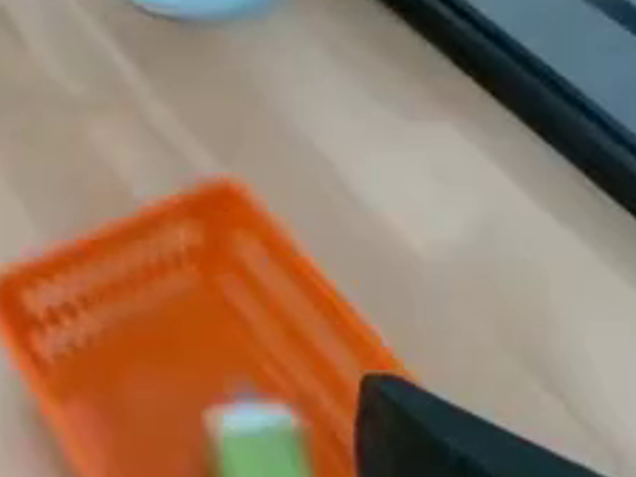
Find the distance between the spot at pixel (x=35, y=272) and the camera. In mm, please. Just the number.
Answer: 322
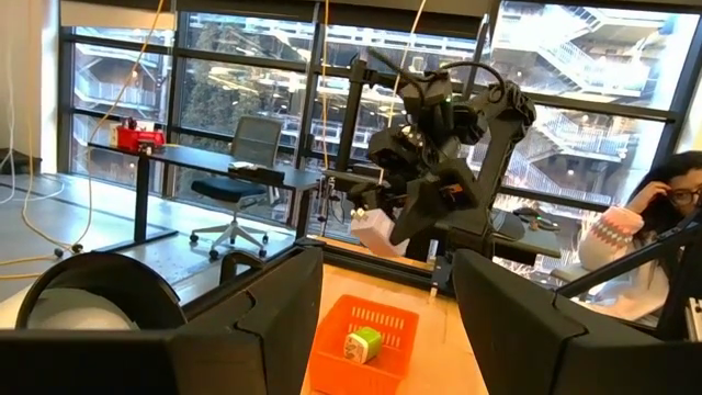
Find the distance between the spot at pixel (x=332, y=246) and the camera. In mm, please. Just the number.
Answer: 860
